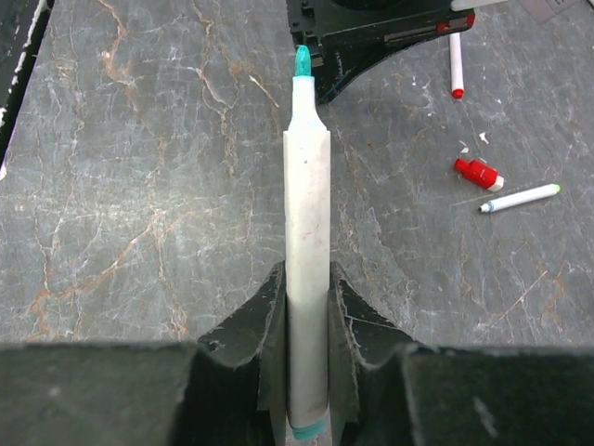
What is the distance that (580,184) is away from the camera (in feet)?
1.13

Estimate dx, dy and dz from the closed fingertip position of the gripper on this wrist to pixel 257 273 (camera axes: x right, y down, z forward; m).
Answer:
(-0.030, 0.016, 0.117)

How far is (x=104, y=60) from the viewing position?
0.964 feet

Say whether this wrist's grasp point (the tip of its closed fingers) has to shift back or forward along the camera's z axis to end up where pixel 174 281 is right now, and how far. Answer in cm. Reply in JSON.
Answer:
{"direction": "forward", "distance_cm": 10.6}

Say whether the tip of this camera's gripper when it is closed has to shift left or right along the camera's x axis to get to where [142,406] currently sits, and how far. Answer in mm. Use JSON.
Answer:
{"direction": "left", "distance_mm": 17}

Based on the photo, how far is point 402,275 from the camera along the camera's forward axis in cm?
28.6

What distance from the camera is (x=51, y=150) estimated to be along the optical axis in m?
0.27

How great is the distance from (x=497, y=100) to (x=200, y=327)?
31.6cm

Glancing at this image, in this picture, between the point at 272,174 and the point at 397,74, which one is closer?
the point at 272,174

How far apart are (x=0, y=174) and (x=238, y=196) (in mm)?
147

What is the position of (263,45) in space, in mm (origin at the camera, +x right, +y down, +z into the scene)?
(-27, -144, 325)

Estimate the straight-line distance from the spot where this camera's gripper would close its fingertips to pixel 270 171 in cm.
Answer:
15.4

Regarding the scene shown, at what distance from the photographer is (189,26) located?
0.32m

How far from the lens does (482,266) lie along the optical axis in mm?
300

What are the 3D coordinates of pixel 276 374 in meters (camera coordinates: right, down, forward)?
(-0.004, 0.031, 0.081)

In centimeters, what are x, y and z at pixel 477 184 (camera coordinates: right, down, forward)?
(14.7, -3.1, 31.9)

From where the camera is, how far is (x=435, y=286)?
0.944ft

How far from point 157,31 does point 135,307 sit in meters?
0.21

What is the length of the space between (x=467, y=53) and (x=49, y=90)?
0.35 metres

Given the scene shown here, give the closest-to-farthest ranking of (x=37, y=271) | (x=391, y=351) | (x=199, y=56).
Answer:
(x=391, y=351), (x=37, y=271), (x=199, y=56)

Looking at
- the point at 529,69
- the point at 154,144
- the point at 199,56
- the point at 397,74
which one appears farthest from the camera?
the point at 529,69

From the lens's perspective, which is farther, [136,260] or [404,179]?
[404,179]

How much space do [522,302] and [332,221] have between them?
0.16 meters

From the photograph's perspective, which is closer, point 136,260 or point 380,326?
point 380,326

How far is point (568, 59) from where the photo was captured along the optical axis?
39.2cm

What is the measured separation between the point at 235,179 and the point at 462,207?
0.584 ft

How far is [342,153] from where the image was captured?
307 mm
